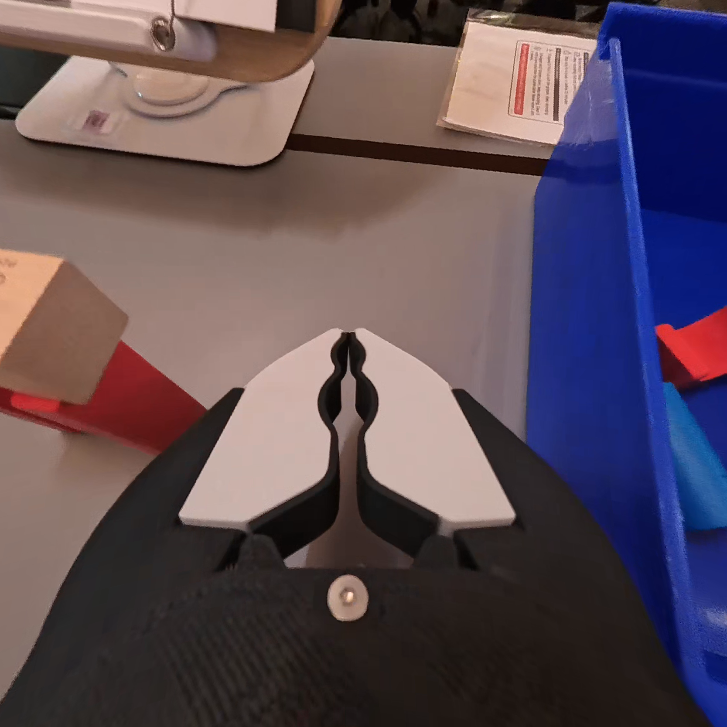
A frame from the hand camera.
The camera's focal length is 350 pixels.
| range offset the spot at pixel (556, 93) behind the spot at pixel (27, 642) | 17.2cm. |
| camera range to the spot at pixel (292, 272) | 22.9cm. |
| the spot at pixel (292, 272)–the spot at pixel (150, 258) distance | 9.7cm. |
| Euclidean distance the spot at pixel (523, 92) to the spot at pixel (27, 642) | 49.2cm. |
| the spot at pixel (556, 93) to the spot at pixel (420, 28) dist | 190.6cm. |
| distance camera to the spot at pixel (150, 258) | 22.8cm. |
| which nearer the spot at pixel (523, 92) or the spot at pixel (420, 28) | The spot at pixel (523, 92). |
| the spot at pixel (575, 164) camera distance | 18.3cm. |
